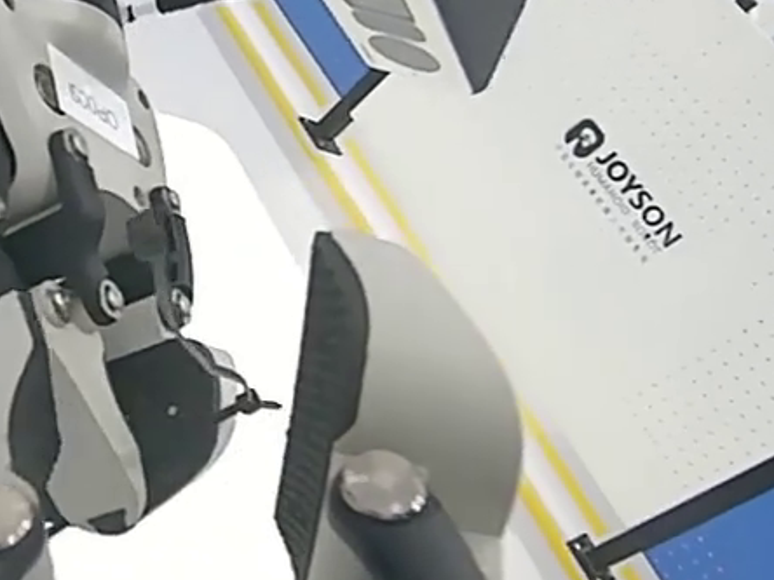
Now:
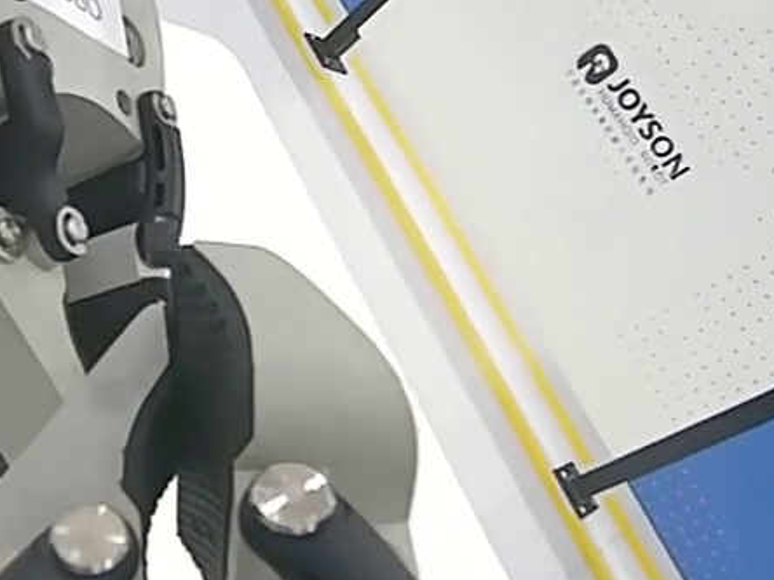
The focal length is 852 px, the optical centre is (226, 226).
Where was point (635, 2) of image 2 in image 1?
[616, 78]
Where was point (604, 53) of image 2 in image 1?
[590, 127]
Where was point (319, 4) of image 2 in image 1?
[314, 90]
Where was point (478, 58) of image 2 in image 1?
[470, 135]
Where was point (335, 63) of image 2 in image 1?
[330, 145]
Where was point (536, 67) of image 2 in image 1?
[524, 142]
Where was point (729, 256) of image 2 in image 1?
[728, 321]
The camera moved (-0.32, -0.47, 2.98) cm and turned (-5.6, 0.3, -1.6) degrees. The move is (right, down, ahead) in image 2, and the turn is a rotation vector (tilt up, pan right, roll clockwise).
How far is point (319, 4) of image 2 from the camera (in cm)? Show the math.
Match in image 1: (314, 90)
Lens distortion: small
Without the rotation = (314, 90) rotated by (5.6, -0.3, 1.6) degrees = (316, 6)
Disparity in x = 316 − 319 = -3 px, too small to triangulate
Depth by eye ≈ 185.8 cm
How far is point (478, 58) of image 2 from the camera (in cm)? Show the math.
Match in image 1: (470, 135)
Lens distortion: small
Without the rotation = (470, 135) rotated by (5.6, -0.3, 1.6) degrees = (472, 57)
Disparity in x = 472 − 478 = -6 px, too small to triangulate
Depth by eye ≈ 173.0 cm
